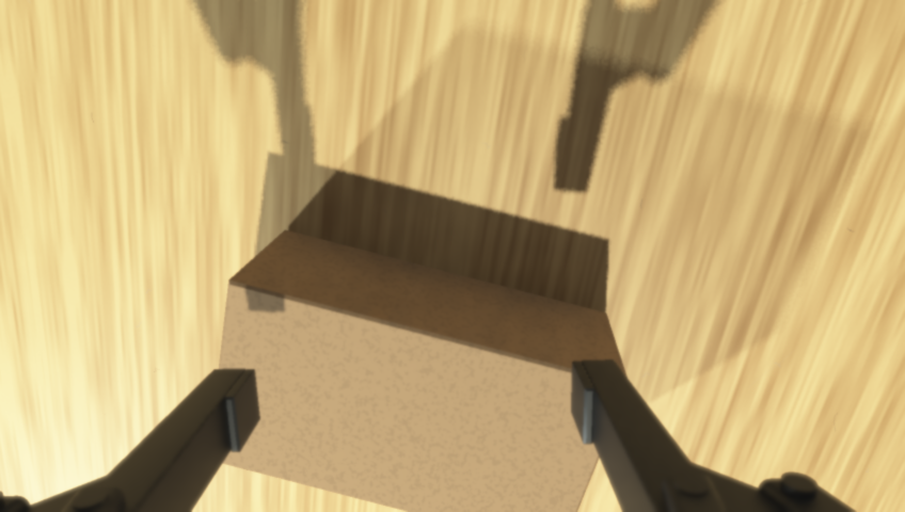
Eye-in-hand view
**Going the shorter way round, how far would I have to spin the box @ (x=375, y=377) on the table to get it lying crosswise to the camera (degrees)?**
13

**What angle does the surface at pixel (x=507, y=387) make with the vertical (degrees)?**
90

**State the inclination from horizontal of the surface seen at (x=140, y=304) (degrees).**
0

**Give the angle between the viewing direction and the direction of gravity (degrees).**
21

